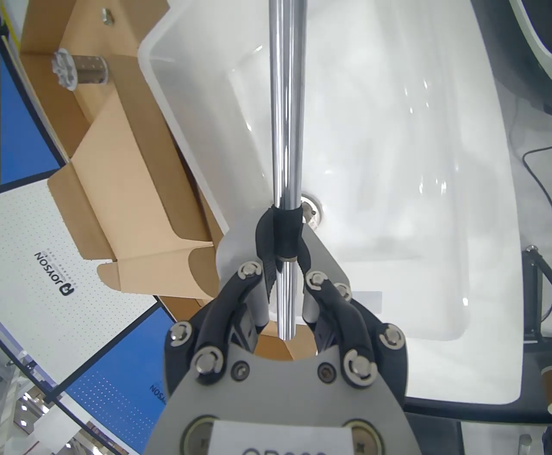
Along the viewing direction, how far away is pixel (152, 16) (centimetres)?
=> ~22.1 centimetres
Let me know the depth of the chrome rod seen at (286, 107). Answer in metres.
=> ~0.098 metres
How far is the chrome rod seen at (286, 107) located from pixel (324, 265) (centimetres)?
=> ~7.9 centimetres
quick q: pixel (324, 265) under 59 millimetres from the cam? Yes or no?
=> no
